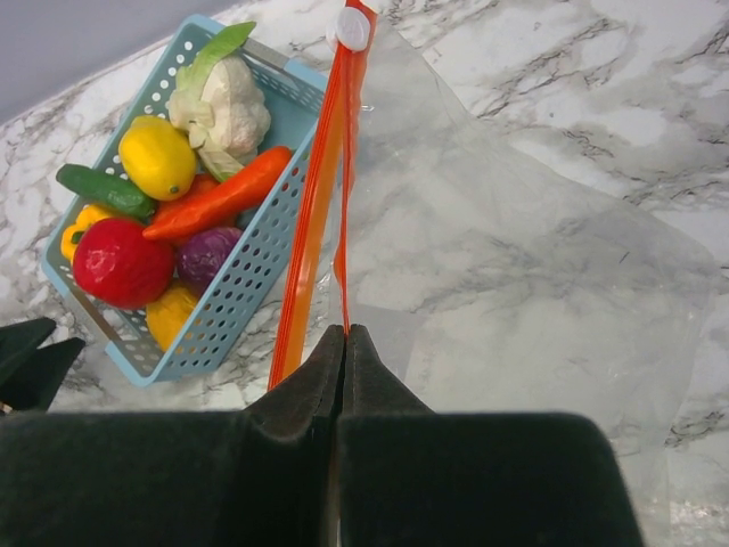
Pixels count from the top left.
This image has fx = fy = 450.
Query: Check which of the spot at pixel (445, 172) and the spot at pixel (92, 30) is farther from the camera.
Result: the spot at pixel (92, 30)
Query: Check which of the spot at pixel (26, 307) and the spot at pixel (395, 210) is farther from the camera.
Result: the spot at pixel (26, 307)
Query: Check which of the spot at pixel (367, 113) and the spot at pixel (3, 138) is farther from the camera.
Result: the spot at pixel (3, 138)
